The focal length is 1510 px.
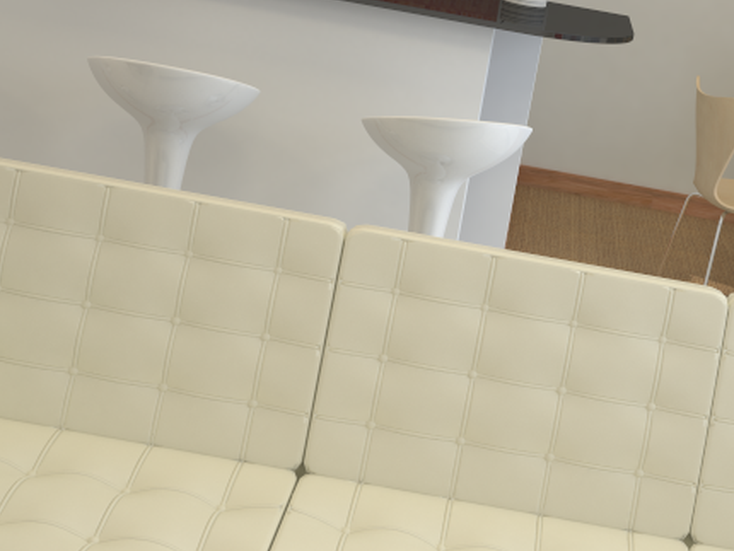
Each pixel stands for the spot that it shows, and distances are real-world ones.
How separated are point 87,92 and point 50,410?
5.33 ft

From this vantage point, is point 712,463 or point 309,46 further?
point 309,46

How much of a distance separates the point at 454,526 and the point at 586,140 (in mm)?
4773

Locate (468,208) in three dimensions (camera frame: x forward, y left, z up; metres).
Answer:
(5.10, -0.34, 0.23)

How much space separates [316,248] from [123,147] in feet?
5.38

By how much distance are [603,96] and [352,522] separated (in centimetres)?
483

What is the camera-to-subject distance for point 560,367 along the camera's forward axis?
9.89 ft

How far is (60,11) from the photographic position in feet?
14.6

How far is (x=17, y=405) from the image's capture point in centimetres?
310

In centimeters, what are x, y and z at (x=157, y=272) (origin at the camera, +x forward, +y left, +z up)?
(308, 41, 1)

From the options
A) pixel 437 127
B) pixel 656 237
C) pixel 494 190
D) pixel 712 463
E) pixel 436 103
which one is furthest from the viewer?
pixel 656 237

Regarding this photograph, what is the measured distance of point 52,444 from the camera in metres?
3.03

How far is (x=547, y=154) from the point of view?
753cm

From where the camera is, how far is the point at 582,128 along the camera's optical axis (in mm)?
7461

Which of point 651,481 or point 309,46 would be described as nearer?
point 651,481

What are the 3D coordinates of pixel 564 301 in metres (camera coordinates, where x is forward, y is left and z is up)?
(3.01, -0.39, -0.05)

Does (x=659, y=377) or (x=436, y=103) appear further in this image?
(x=436, y=103)

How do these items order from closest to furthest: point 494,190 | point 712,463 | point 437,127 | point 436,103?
point 712,463, point 437,127, point 436,103, point 494,190

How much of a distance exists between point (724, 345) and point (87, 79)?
7.42 feet

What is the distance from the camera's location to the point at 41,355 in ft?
10.2

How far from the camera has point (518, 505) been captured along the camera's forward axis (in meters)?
3.02

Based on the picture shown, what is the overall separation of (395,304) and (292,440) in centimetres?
34

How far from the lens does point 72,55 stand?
448 centimetres
